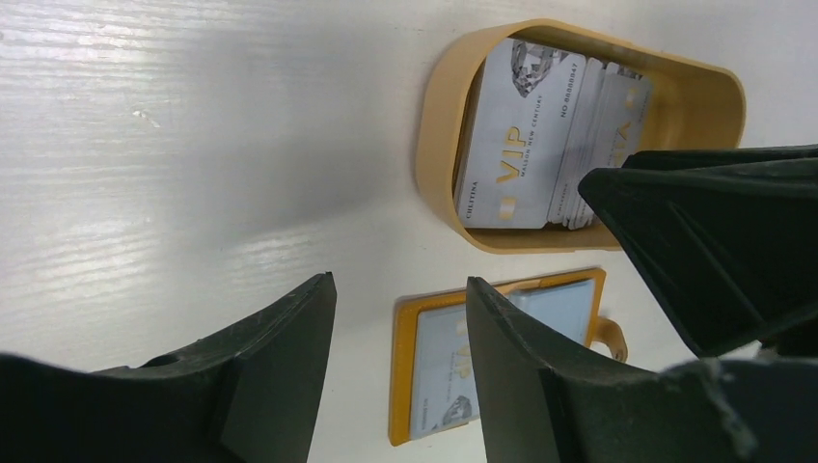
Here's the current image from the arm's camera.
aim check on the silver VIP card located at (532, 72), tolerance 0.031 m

no

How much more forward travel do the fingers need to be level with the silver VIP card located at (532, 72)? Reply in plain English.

About 0.097 m, forward only.

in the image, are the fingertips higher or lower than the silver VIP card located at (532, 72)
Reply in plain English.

The fingertips are lower in the image.

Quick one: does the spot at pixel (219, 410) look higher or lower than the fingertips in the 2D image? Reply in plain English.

In the 2D image, the spot at pixel (219, 410) appears lower than the fingertips.

